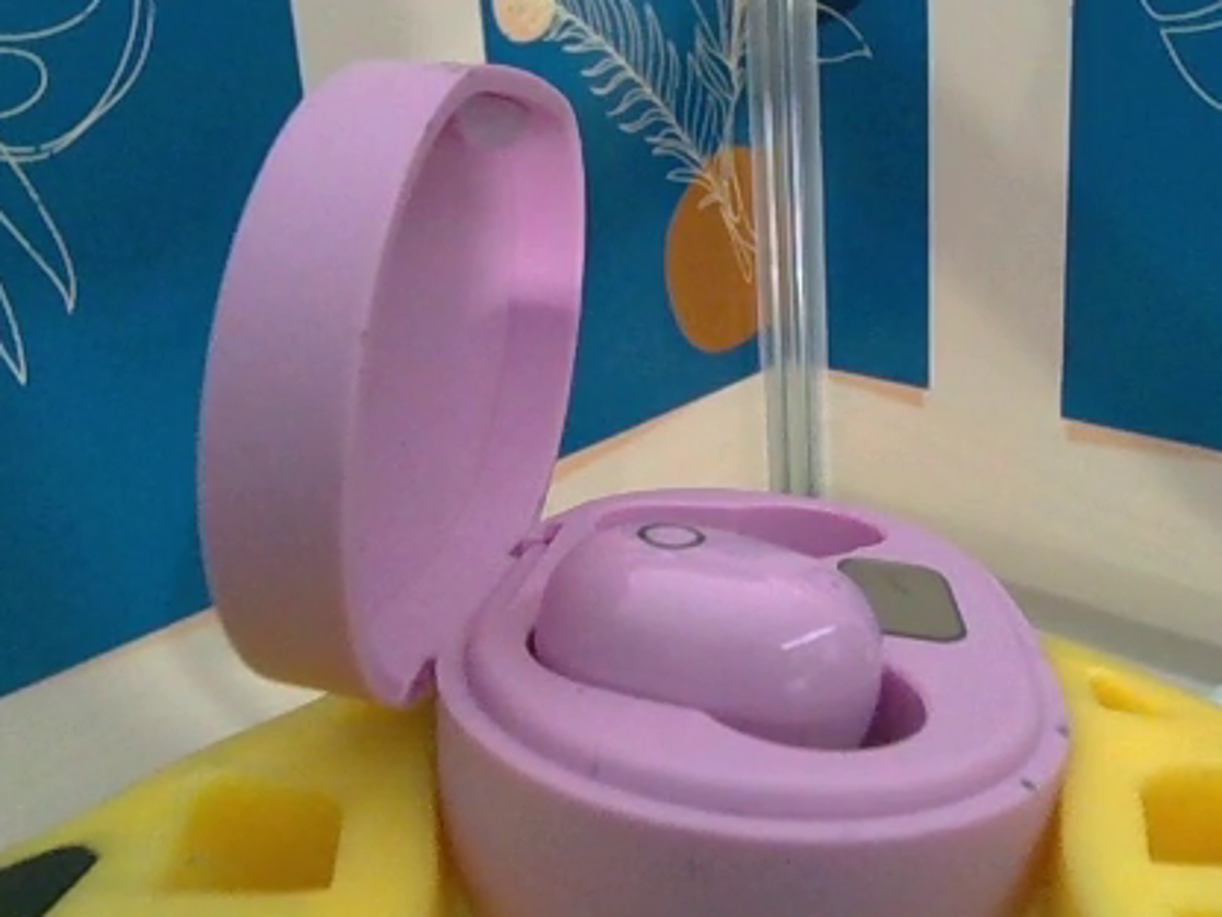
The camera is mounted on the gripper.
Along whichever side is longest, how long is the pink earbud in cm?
2.0

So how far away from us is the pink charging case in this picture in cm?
5.6

